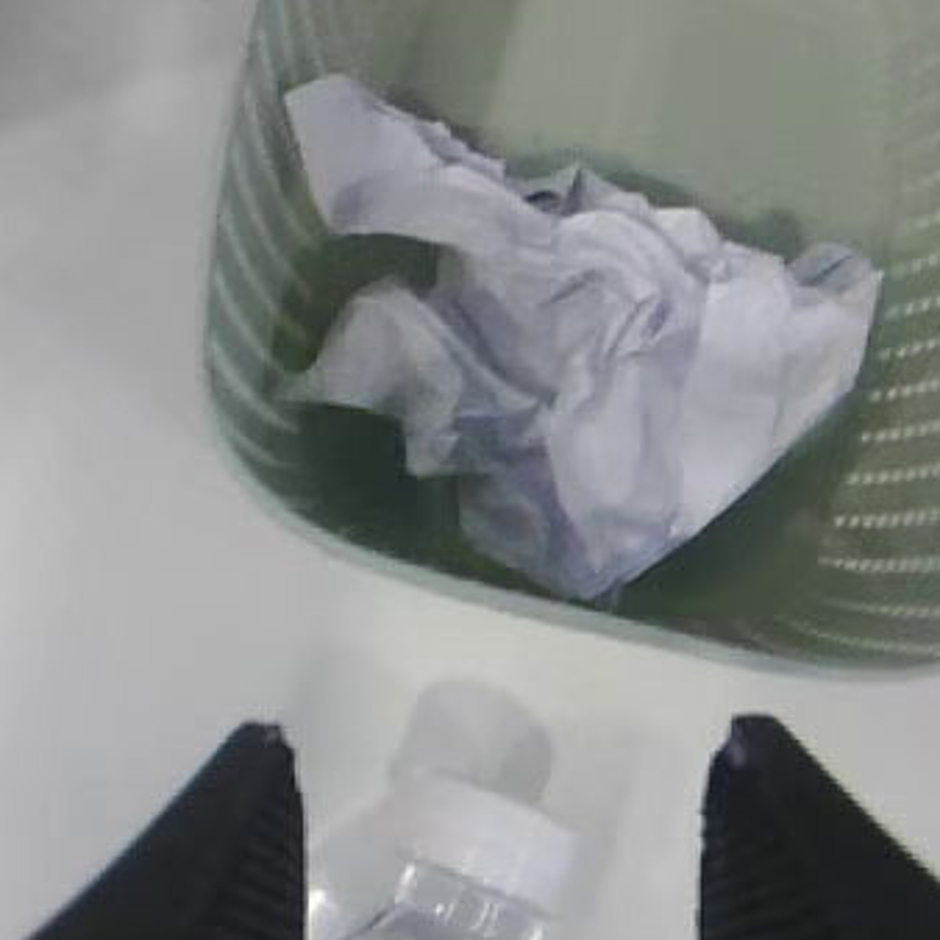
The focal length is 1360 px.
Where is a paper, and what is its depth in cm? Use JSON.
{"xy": [607, 365], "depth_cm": 25.2}
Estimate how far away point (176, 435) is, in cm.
30.3
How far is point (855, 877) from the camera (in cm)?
8.9
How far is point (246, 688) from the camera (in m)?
0.294
